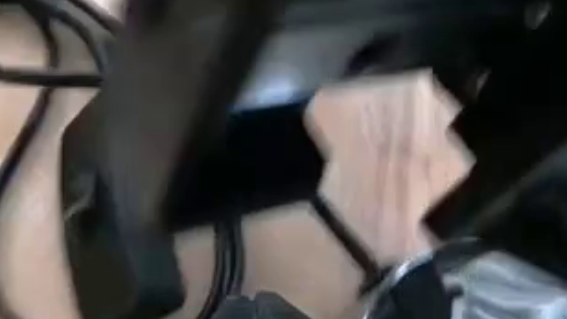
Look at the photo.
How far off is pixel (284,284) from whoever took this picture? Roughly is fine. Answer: 7 in
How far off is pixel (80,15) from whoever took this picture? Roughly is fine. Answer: 8 in
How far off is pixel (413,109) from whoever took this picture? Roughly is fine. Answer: 9 in
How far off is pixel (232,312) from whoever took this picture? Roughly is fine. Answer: 4 in
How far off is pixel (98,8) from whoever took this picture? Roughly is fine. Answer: 8 in
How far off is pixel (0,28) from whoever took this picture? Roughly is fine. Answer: 7 in
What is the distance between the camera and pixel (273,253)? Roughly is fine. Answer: 7 in
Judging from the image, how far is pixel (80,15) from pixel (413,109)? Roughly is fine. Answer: 5 in
